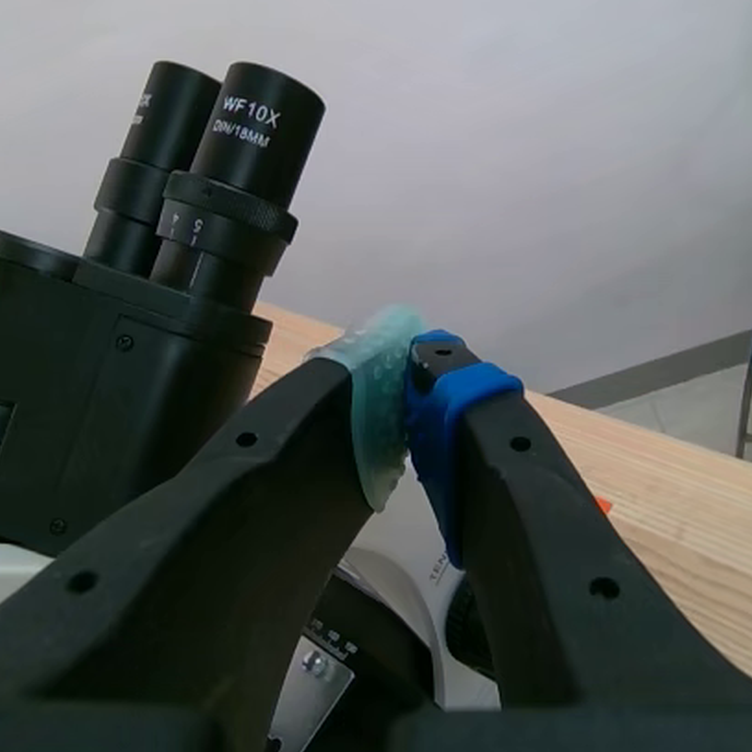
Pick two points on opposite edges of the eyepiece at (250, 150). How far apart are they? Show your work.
Real size ≈ 6.1 cm
Endpoints: (200, 295), (278, 72)
Apparent size = √((278 − 200)² + (295 − 72)²) = 236 px
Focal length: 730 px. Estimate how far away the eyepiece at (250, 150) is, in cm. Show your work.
Distance from the camera = focal length × real size ÷ apparent size = 730 × 6.1 ÷ 236 = 18.9 cm
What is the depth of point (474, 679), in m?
0.32
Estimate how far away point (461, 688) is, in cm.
32.0
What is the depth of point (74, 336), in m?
0.17
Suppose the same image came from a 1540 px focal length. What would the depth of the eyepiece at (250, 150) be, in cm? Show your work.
Distance from the camera = focal length × real size ÷ apparent size = 1540 × 6.1 ÷ 236 = 39.8 cm
